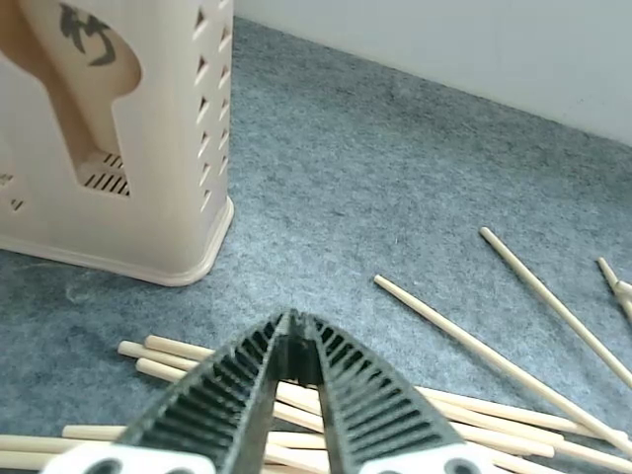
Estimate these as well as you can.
(1) Estimate depth: point (509, 385). Measure in cm. Write numbers in words.
Solution: Twenty-two centimetres
(2) Estimate the camera's range to point (186, 413). Measure in cm. Write numbers in words.
Solution: Eight centimetres
(3) Out of point (571, 143) and point (372, 369), which one is the farther away?
Solution: Point (571, 143)
(4) Tell me the distance from the viewpoint to point (428, 104). Measure in cm. Write numbers in words.
Solution: Thirty-nine centimetres
